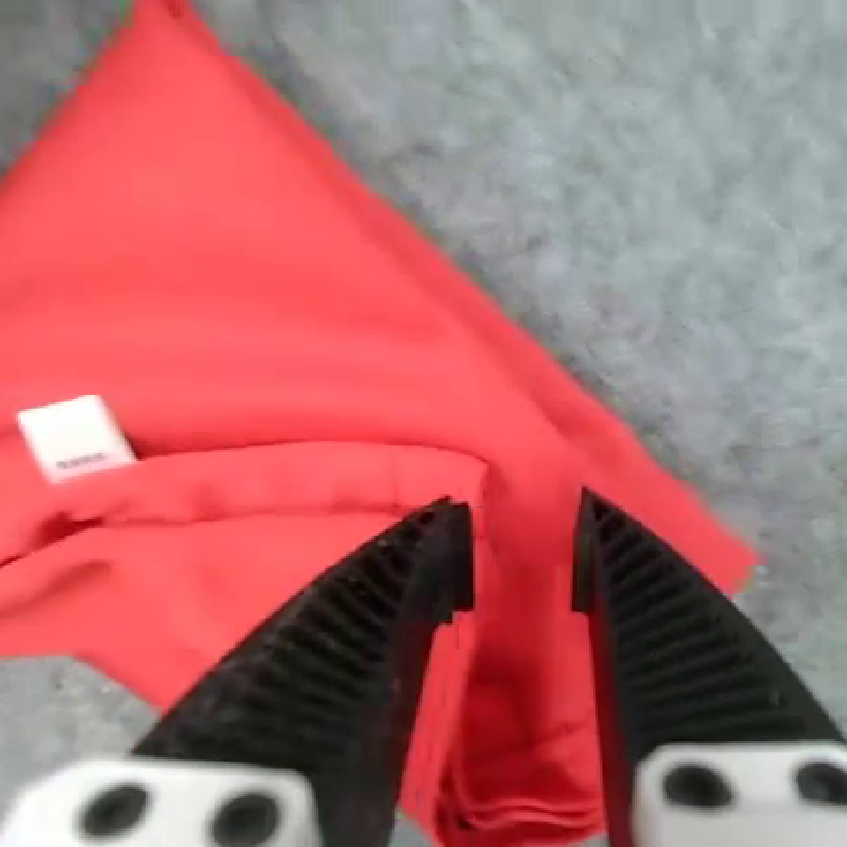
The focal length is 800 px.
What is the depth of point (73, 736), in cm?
21.4
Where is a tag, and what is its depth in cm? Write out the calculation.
Position in the image: (76, 436)
Edge pixels: (66, 400), (85, 472)
Size in pixels = sqrt((85 - 66)^2 + (472 - 400)^2) = 74 px
Actual size: about 1.5 cm
Distance from the camera = focal length * actual size / size in pixels = 800 * 1.5 / 74 = 16.2 cm
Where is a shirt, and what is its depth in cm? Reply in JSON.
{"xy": [232, 406], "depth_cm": 15.3}
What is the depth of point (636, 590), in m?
0.111
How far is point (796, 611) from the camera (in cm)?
20.2
